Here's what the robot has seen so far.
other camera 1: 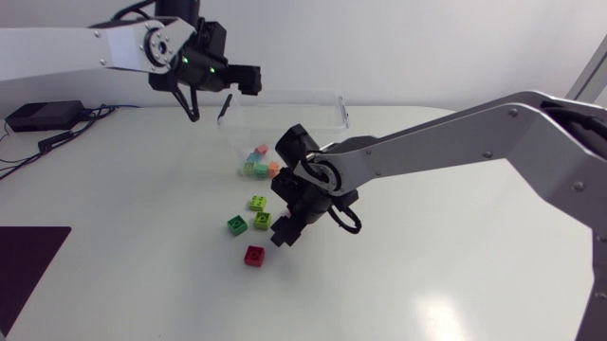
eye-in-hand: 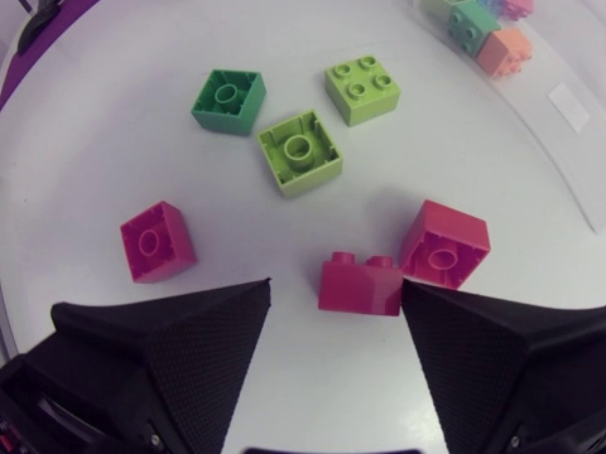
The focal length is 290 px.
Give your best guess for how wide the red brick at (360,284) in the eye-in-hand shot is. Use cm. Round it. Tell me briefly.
roughly 2 centimetres
